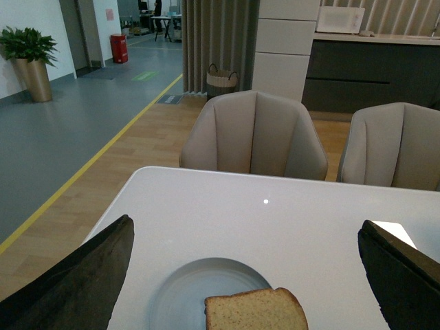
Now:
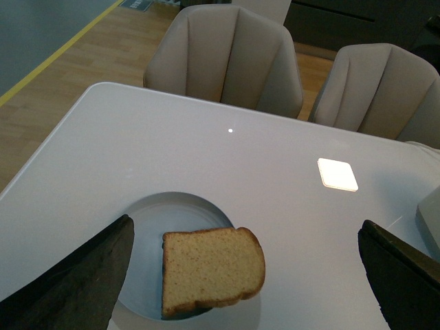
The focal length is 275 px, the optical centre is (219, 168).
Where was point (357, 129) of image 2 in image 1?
[391, 184]
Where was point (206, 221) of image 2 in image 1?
[245, 285]
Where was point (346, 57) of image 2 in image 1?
[361, 120]
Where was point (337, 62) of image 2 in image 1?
[354, 125]
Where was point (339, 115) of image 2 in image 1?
[368, 173]
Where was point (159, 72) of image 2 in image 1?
[193, 153]
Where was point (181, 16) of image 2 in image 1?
[208, 106]
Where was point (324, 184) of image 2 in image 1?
hidden
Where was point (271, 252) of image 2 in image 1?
[315, 314]
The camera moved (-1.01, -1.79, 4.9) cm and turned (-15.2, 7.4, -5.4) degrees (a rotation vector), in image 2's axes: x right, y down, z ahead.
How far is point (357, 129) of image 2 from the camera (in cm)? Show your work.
In image 1: (391, 184)
Lens distortion: small
Without the rotation = (391, 184) rotated by (15.2, -7.4, 5.4) degrees = (348, 125)
Disparity in x = 348 − 357 = -9 px, too small to triangulate
Depth by eye ≈ 93.1 cm
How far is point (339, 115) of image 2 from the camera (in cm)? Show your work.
In image 1: (368, 173)
Lens distortion: small
Without the rotation = (368, 173) rotated by (15.2, -7.4, 5.4) degrees = (330, 113)
Disparity in x = 330 − 339 = -9 px, too small to triangulate
Depth by eye ≈ 87.4 cm
